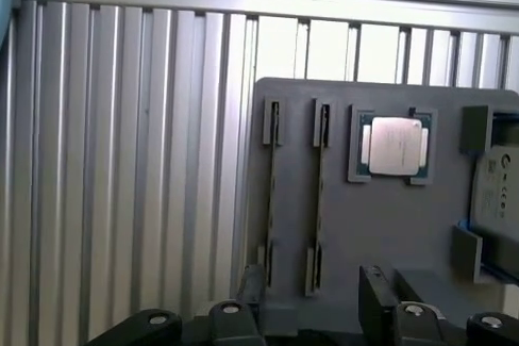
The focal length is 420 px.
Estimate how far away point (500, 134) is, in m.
0.289
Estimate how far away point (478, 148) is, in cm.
29.6
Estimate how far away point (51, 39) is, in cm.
31.7
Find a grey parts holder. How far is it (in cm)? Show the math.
Location: (324, 223)
Endpoints: (249, 193), (468, 204)
Size in pixels = sqrt((468 - 249)^2 + (204 - 193)^2) = 219 px
Actual size ≈ 17.2 cm
Distance from the camera = focal length * actual size / size in pixels = 420 * 17.2 / 219 = 33.0 cm
